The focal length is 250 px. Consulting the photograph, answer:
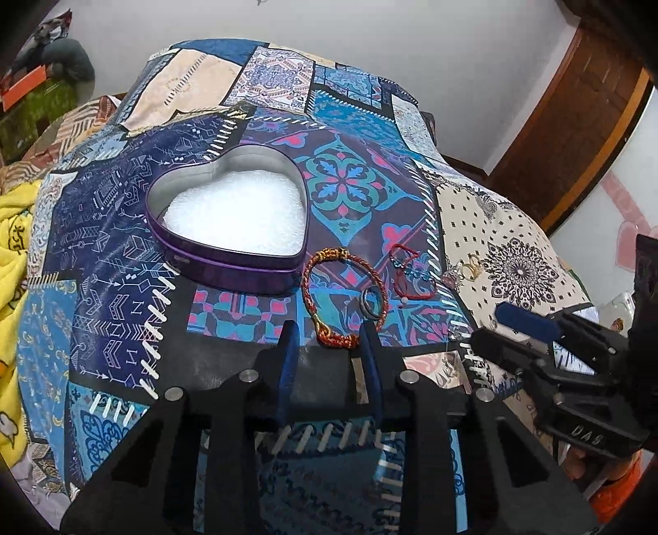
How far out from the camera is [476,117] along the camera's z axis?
1402mm

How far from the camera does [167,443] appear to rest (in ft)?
0.141

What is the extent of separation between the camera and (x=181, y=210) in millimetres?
124

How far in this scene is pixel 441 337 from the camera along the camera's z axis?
16.2cm

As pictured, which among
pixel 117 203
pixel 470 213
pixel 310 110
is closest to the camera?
pixel 117 203

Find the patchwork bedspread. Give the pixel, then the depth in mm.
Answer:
(123,247), 120 mm

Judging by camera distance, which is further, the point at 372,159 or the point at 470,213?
the point at 470,213

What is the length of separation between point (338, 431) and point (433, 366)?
0.078m

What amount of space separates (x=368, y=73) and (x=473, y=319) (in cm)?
73.7

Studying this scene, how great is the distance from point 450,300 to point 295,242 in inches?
5.42

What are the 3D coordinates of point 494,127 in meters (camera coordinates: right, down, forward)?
(1.316, -1.097, 1.478)

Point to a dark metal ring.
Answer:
(371, 303)

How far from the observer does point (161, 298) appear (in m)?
0.114

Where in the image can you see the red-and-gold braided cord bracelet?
(344, 293)

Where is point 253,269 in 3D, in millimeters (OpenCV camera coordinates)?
(-37, 2, 119)

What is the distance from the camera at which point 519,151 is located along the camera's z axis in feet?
4.764

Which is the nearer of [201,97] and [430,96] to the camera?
[201,97]

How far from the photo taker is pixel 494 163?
67.77 inches

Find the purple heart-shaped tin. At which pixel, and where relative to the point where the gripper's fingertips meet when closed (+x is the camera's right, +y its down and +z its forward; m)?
(230, 214), offset (-0.056, -0.064, 0.004)

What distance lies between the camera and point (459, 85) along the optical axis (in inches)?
46.70

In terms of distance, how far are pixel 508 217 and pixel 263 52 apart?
67.0 centimetres
